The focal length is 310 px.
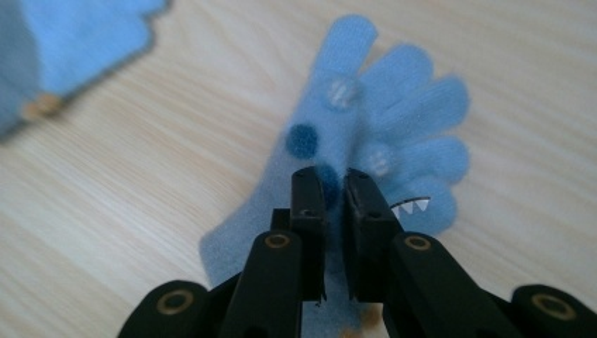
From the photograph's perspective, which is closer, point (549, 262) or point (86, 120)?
point (549, 262)

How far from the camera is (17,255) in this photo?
0.157m

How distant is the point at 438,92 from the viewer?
0.097m

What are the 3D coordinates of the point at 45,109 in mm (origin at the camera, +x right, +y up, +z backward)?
(-133, 32, -160)

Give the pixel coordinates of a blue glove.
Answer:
(380, 148)

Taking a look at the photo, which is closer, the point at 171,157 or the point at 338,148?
the point at 338,148

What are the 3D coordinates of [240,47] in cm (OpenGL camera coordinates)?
(-3.3, 6.8, -17.2)

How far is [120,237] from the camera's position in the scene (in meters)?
0.156

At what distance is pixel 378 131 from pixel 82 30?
17.3 centimetres

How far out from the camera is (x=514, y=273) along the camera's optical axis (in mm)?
145

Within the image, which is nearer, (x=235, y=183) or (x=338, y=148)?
(x=338, y=148)

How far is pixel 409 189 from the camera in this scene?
0.318ft

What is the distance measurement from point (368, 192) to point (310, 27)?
0.418ft

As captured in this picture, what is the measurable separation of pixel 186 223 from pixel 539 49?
0.208 m

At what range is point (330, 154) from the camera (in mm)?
86

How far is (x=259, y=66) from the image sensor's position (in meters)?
0.169

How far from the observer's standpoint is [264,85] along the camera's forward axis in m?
0.167

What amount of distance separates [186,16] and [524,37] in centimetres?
18.8
